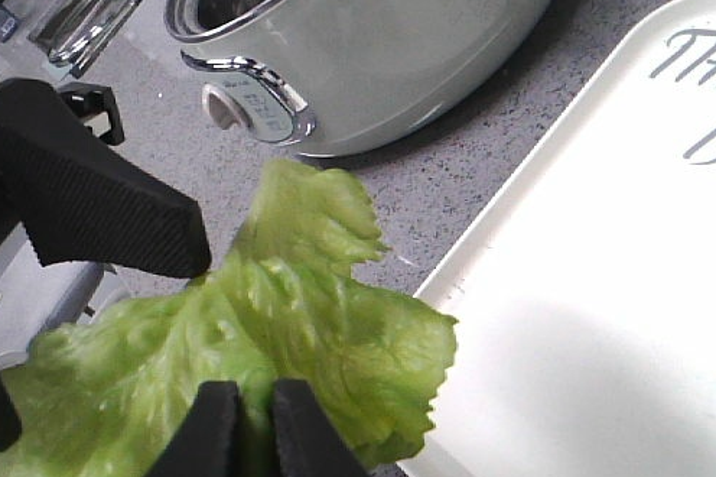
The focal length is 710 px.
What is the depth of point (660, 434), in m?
0.260
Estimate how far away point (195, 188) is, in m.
0.625
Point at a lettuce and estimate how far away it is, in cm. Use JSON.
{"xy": [101, 393], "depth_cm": 14.8}
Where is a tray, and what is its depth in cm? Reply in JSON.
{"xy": [569, 454], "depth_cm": 27.7}
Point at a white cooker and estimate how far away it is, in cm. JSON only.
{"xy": [329, 39], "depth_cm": 37.8}
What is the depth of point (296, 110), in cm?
42.0
